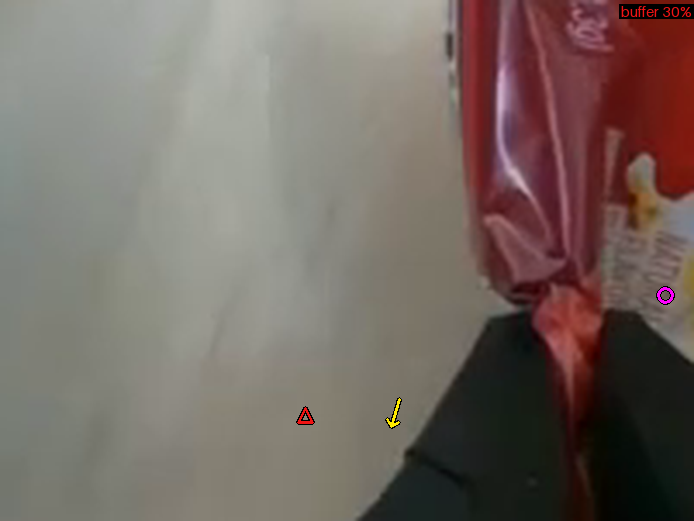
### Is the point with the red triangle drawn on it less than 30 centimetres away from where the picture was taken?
Yes

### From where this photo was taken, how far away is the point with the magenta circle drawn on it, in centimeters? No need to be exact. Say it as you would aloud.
Eleven centimetres

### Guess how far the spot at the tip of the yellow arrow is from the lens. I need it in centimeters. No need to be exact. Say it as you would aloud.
Fifteen centimetres

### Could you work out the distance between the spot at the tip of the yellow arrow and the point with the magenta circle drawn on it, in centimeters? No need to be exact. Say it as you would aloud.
Five centimetres

